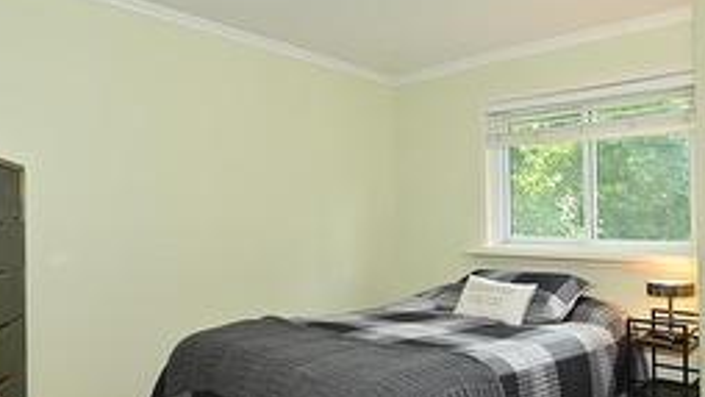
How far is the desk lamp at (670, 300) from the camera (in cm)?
297.9
